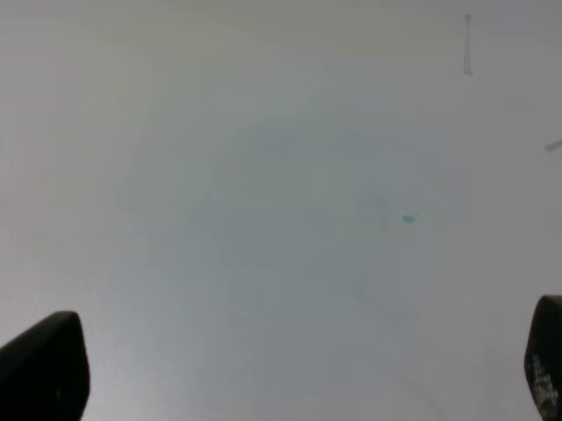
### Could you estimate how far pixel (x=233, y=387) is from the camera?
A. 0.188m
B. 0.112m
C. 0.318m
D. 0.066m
C

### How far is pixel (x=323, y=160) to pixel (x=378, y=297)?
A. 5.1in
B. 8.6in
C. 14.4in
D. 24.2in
A

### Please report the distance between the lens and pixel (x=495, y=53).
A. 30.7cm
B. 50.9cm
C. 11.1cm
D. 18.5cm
B

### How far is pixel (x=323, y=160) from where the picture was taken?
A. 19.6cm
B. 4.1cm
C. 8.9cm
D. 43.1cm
D

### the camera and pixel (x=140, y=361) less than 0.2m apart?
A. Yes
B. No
B

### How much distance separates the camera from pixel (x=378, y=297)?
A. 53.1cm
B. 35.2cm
B

